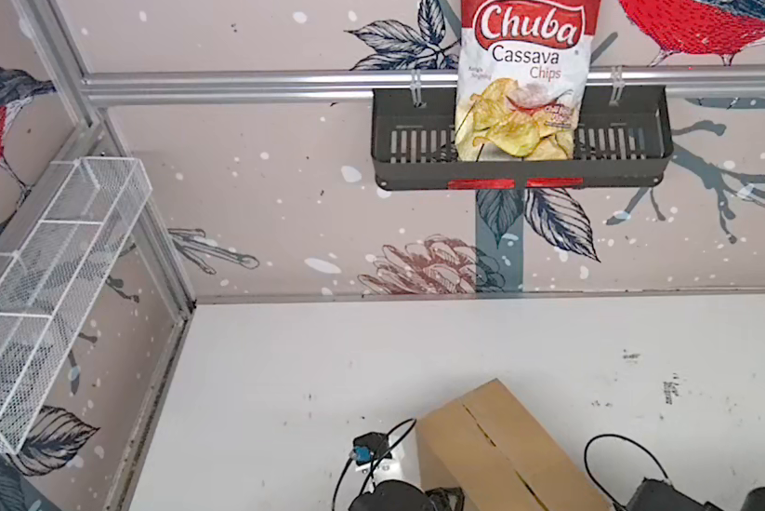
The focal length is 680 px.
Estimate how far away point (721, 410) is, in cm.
108.0
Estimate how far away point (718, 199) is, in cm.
114.0
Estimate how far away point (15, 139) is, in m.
0.84
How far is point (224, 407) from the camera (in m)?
1.08
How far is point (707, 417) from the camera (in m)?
1.07
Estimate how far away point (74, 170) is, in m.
0.90
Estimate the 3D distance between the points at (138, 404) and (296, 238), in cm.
38.8
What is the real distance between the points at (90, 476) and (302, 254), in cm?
49.6
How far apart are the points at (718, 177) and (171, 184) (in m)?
0.89
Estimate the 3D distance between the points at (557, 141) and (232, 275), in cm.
65.9
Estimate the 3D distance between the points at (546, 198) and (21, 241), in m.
0.75
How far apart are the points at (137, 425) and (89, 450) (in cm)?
12.8
